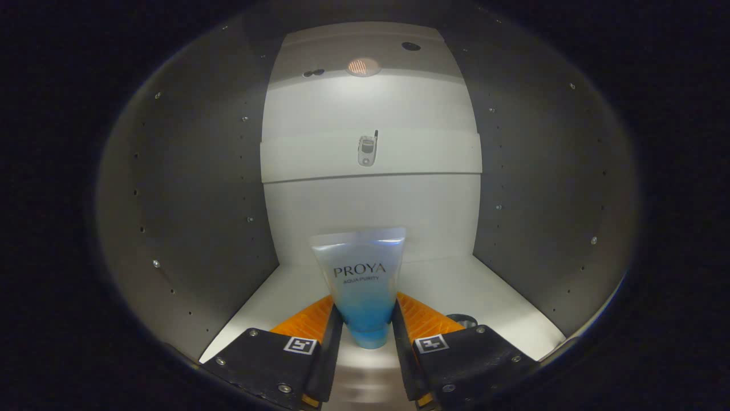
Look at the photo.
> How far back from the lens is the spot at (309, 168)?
24.9 centimeters
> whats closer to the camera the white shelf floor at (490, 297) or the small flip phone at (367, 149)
The white shelf floor
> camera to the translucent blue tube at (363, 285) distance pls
9.5 centimeters
